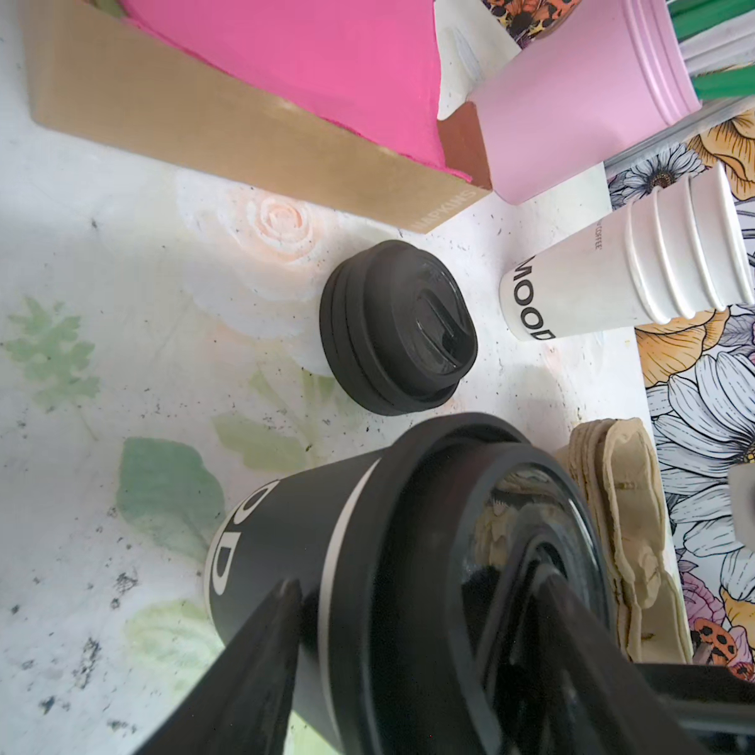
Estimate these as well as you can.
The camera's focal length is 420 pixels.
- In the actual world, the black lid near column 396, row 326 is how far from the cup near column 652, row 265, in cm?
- about 17.9 cm
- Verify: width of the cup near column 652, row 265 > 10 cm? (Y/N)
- N
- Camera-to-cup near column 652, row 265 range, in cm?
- about 26.9 cm
